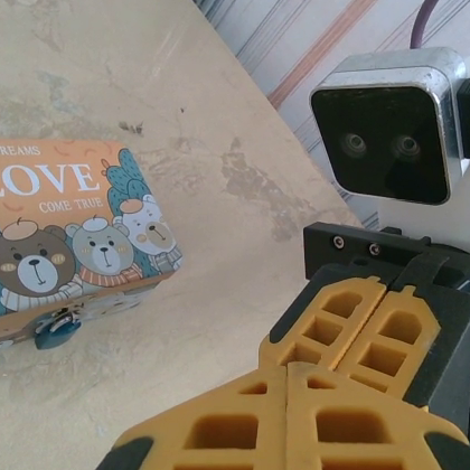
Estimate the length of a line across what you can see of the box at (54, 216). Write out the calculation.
Actual size ≈ 15.3 cm
Edge pixels: (54, 140), (54, 346)
Size in pixels = 346 - 140 = 206 px
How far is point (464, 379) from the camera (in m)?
0.124
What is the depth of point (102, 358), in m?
0.342
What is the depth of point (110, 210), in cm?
33.4
